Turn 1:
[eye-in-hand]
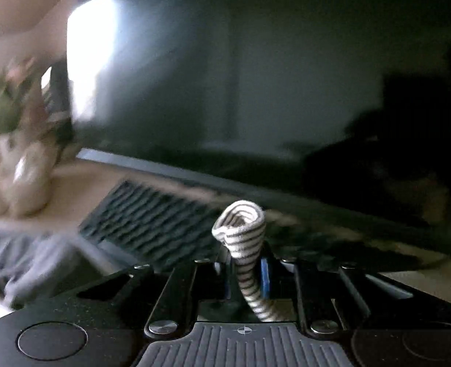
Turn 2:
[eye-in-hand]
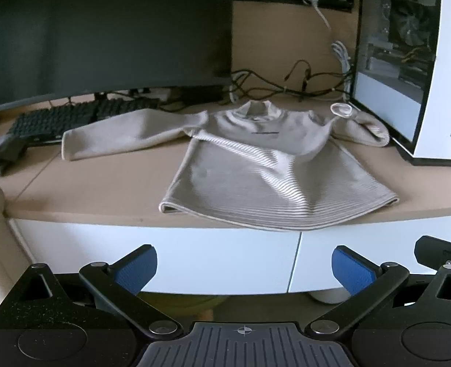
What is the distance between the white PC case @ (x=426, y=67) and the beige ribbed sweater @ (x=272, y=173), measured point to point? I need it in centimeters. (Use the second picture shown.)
About 35.1 cm
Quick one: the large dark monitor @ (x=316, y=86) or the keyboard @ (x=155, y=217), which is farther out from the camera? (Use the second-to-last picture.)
The keyboard
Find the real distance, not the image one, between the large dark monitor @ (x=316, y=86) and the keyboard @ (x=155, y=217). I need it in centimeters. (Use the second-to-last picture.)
About 25.7 cm
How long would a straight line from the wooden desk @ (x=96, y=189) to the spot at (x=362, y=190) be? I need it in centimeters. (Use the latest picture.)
About 40.6 cm
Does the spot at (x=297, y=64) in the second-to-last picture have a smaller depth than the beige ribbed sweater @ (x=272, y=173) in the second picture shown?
Yes
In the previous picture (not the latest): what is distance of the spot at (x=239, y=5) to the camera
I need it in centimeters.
About 22.8 cm
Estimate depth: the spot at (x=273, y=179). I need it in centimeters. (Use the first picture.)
About 28.0 cm
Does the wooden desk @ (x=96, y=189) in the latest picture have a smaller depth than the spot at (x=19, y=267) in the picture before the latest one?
No
